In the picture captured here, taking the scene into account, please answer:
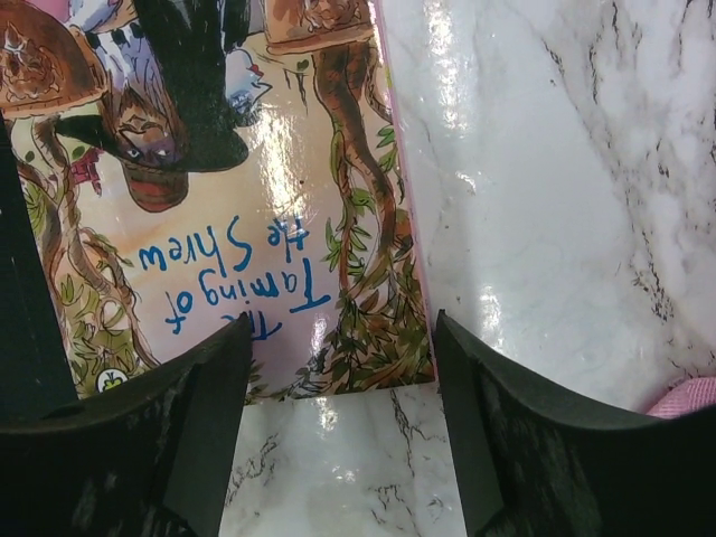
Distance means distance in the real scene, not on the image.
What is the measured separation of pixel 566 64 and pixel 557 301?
77 millimetres

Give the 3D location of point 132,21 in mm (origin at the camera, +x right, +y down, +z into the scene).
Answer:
(-74, -81, 141)

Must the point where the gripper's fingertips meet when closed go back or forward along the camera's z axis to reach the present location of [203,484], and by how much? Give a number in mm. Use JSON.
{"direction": "back", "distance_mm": 48}

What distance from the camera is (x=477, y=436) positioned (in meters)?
0.097

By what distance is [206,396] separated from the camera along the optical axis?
103 millimetres

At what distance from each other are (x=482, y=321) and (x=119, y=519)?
0.117m

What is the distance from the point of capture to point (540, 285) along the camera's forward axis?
0.148 metres

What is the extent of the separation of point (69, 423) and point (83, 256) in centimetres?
10.8

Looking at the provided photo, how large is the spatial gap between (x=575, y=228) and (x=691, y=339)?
55mm

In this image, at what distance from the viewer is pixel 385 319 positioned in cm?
15.2

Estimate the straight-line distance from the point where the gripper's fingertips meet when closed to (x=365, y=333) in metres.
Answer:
0.009

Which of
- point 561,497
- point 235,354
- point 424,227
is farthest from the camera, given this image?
point 424,227

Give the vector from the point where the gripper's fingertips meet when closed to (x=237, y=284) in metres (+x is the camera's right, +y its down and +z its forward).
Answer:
(-0.037, -0.015, 0.003)

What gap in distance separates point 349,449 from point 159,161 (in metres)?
0.122

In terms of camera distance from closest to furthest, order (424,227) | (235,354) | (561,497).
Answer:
(561,497)
(235,354)
(424,227)

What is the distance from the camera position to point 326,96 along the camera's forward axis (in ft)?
0.458

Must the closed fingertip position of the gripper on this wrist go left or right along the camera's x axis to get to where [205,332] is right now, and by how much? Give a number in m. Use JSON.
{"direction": "left", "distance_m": 0.049}

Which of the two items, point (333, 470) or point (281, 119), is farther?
point (333, 470)

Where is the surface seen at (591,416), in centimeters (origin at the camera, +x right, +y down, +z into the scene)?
(3.6, 2.3, 6.7)

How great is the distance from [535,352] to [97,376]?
158 mm

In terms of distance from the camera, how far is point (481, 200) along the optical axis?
146mm

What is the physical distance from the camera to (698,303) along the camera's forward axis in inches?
5.69

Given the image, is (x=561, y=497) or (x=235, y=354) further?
(x=235, y=354)

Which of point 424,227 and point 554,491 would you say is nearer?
point 554,491

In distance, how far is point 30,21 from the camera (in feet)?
0.467

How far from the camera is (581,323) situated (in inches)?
5.85

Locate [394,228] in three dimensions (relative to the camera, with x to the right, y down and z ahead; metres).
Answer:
(0.011, -0.014, 0.147)
